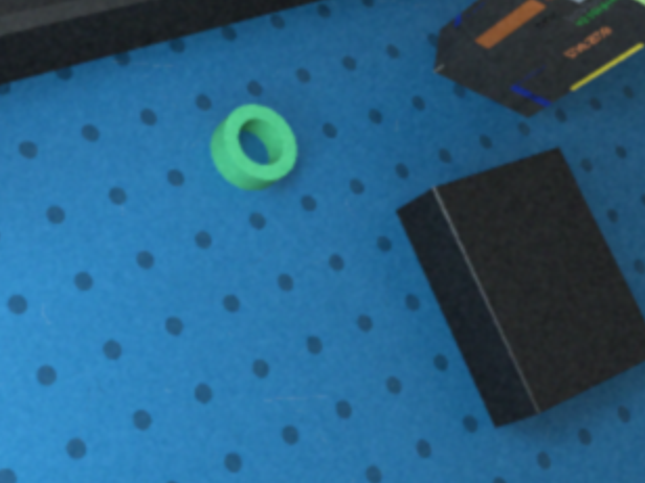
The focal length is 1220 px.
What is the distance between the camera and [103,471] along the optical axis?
657mm

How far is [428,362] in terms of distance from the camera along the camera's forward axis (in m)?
0.794

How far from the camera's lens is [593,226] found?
848mm

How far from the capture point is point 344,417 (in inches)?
29.43

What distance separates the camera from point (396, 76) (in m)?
0.864

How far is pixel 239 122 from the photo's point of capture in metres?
0.756
